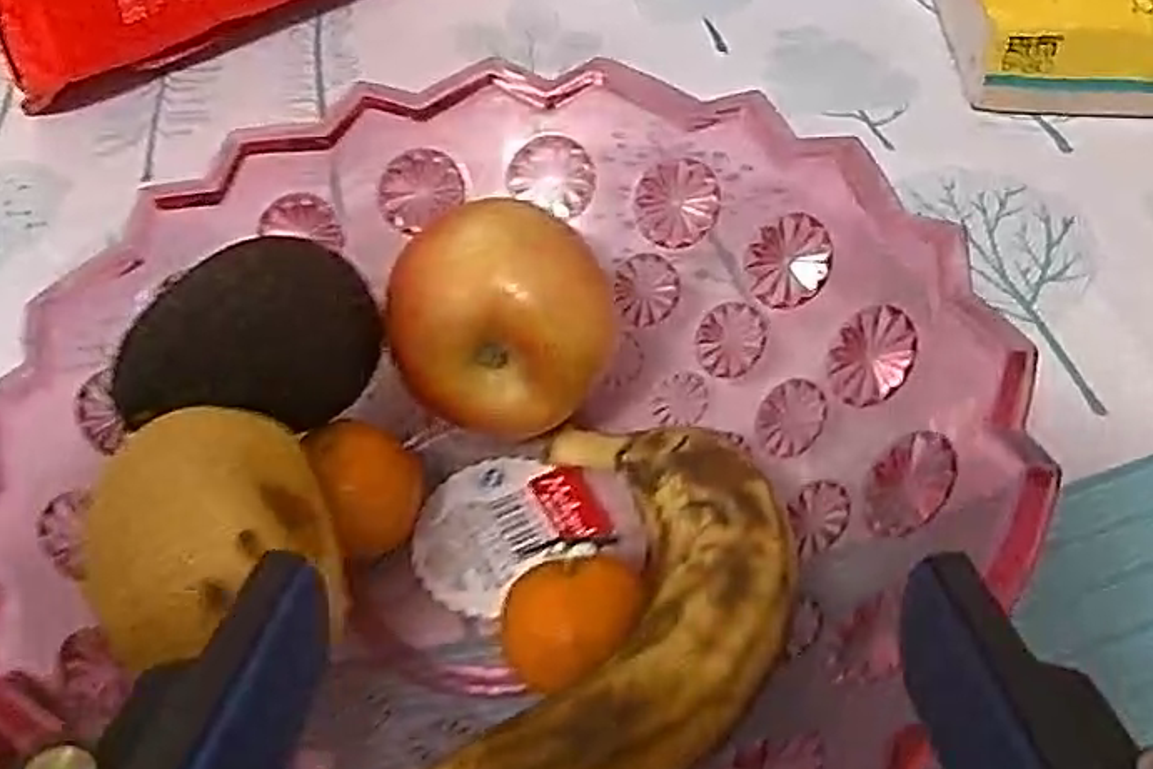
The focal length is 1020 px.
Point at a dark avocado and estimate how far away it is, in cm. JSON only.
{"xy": [247, 331], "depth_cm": 25.5}
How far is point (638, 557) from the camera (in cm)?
27.8
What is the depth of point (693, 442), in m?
0.269
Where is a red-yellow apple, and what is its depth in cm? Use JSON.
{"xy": [503, 319], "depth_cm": 26.7}
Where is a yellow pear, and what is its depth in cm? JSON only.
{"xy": [211, 536], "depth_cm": 20.0}
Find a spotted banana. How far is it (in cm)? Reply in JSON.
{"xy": [636, 653], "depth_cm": 20.9}
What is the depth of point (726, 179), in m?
0.316
